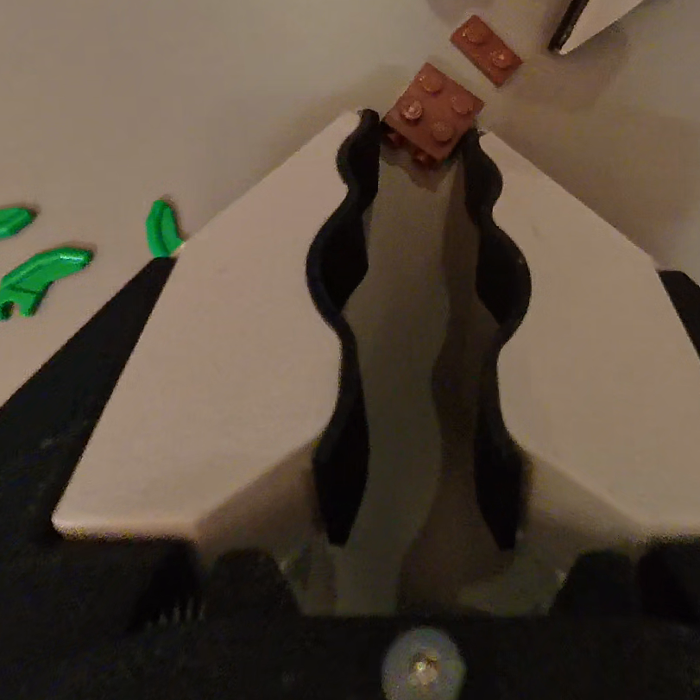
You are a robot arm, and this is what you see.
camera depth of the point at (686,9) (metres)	0.150
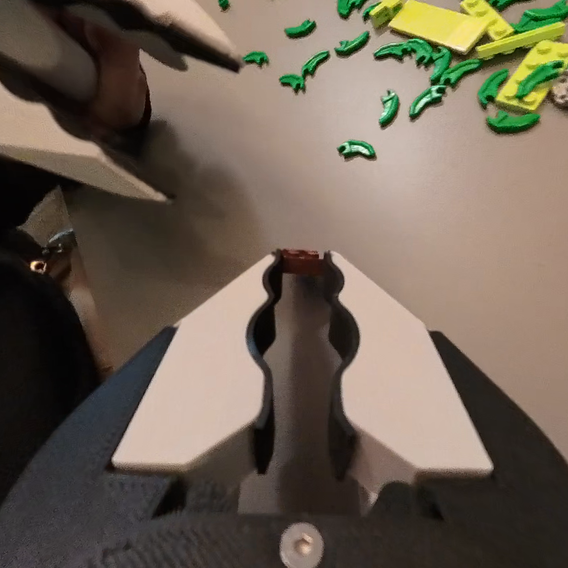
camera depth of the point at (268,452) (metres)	0.076
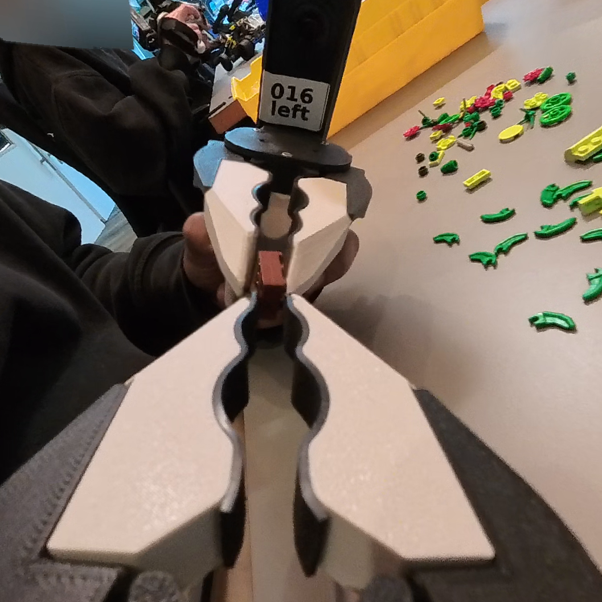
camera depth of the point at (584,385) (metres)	0.182
